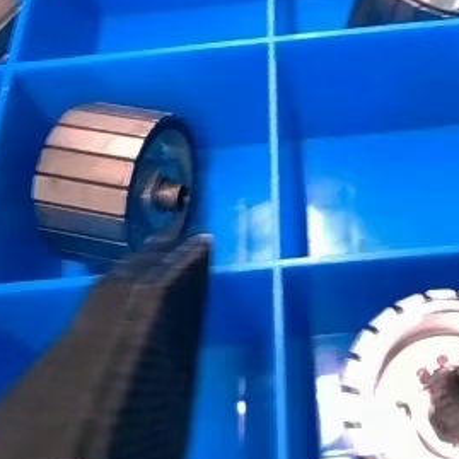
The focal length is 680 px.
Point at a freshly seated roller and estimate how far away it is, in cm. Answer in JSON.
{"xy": [113, 193], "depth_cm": 12.1}
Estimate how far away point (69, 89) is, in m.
0.140
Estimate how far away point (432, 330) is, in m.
0.105
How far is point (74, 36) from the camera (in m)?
0.162
